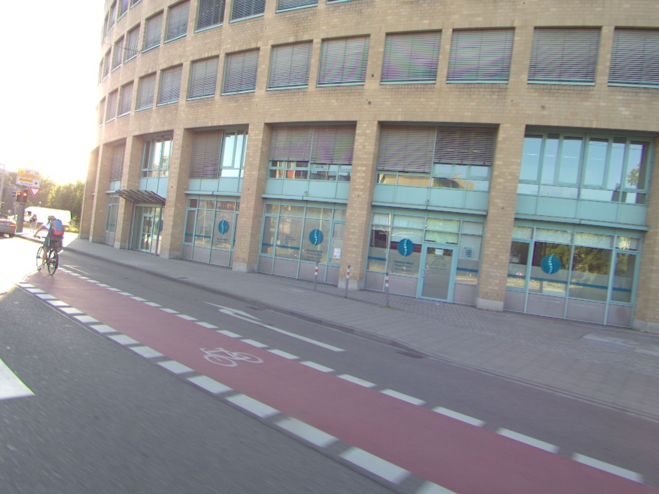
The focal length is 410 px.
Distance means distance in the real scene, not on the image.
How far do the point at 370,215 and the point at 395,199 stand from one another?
120 cm

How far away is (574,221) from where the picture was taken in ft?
49.1

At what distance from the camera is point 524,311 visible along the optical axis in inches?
610

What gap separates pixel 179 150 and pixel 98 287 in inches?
516

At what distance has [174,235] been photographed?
21.8 meters

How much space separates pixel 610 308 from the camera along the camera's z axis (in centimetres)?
1497

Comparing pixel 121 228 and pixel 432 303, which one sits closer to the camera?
pixel 432 303

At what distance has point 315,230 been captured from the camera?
1831 cm

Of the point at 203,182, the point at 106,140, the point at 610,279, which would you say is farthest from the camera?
the point at 106,140

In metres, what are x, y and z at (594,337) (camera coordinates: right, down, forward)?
(7.60, 2.50, 11.64)

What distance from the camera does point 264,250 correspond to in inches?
770

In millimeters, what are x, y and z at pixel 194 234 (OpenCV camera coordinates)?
(-7231, -614, 21777)

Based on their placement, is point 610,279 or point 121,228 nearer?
point 610,279

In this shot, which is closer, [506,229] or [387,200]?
[506,229]

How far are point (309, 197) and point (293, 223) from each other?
1414mm

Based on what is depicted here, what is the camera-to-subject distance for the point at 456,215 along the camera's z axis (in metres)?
16.3

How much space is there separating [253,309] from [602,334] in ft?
34.7

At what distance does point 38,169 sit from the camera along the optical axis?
33.6m

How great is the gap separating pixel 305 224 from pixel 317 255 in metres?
1.59

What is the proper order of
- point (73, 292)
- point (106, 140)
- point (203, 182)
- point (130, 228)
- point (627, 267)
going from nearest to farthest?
point (73, 292) < point (627, 267) < point (203, 182) < point (130, 228) < point (106, 140)

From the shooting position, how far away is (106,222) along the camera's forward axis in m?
29.3

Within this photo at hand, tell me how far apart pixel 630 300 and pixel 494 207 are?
5.91 metres

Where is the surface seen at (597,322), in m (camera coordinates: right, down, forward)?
(9.89, 2.69, 15.01)
